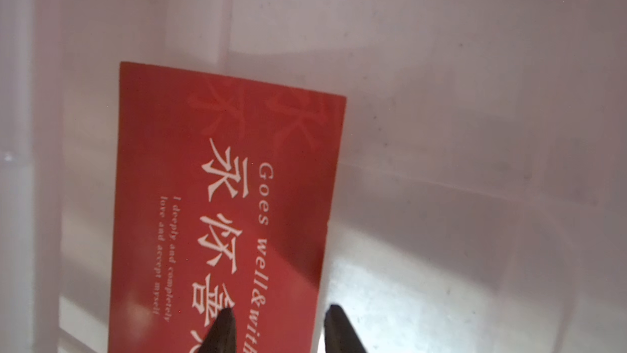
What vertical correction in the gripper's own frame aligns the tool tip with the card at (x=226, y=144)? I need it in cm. up 3.0 centimeters
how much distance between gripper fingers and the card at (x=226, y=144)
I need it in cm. 5.7 centimeters
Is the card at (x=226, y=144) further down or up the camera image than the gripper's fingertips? up
